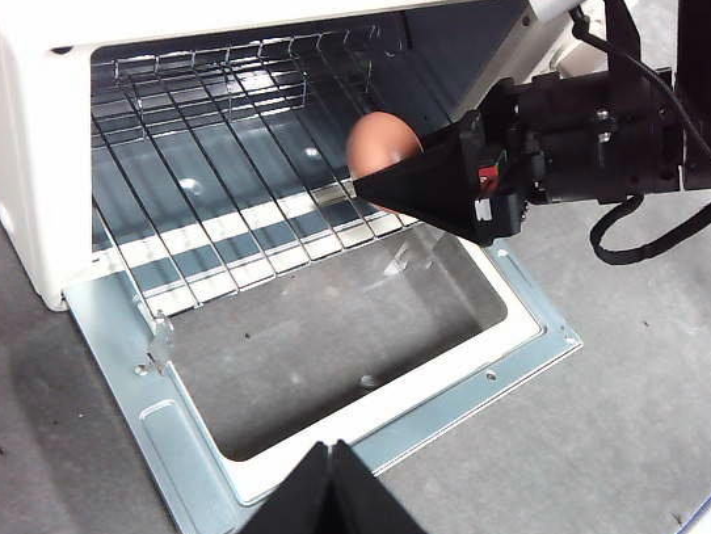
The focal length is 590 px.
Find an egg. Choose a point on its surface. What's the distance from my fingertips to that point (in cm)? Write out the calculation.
Where the fingertips would meet: pixel (336, 456), depth ≈ 12.3 cm
Egg: pixel (378, 139), depth ≈ 35.2 cm
Forward = object depth − fingertip depth = 35.2 − 12.3 = 22.9 cm
Right of the fingertips ≈ 2.7 cm
Down from the fingertips ≈ -13.2 cm
Total distance = √(forward² + right² + down²) = √(22.9² + 2.7² + (-13.2)²) = 26.6 cm
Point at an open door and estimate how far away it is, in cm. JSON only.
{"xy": [202, 495], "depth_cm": 30.8}
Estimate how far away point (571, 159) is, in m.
0.294
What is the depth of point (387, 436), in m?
0.358
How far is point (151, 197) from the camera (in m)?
0.389
